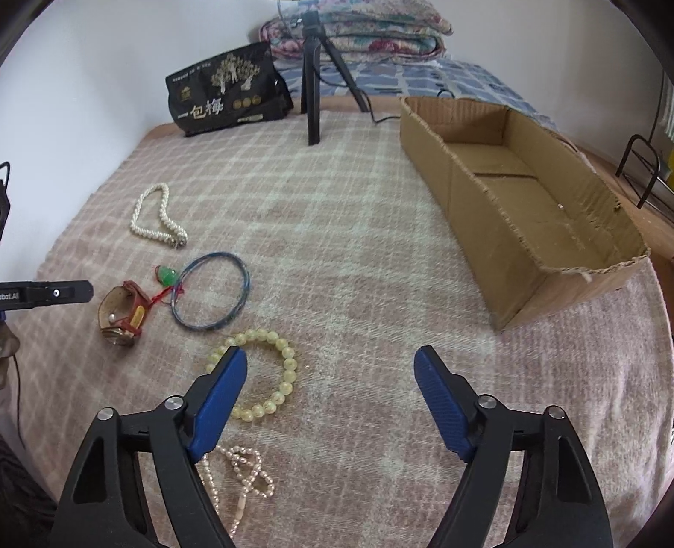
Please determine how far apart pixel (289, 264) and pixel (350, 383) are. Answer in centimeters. 9.7
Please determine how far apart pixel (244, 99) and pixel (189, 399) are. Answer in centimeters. 45.6
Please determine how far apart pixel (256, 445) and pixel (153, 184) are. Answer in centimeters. 38.7
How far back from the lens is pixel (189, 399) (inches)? 2.7
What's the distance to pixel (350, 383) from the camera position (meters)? 0.138
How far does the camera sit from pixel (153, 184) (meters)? 0.316
